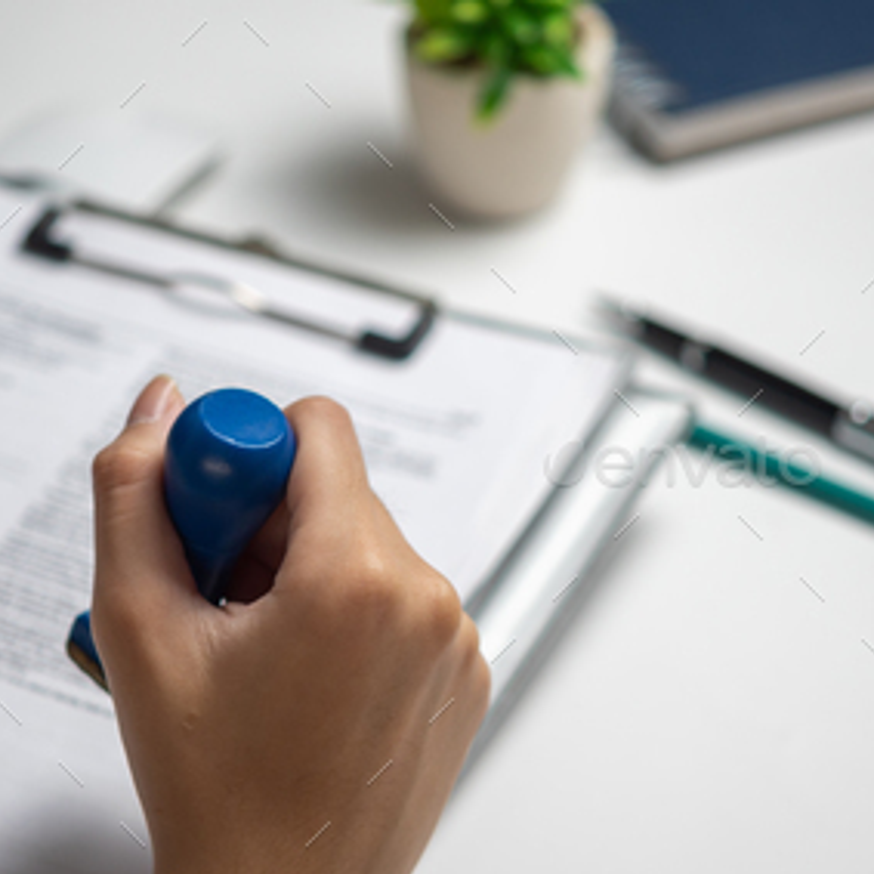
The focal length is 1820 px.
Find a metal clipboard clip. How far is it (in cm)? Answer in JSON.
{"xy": [230, 285], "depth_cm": 50.0}
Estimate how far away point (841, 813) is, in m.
0.414
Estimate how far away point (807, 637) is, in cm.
44.8
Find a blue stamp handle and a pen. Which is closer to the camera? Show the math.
Blue stamp handle: pixel (214, 492), depth ≈ 34.8 cm
Pen: pixel (847, 427), depth ≈ 48.7 cm
Depths: 34.8 < 48.7
Closer to the camera: blue stamp handle
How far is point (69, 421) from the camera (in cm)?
47.5
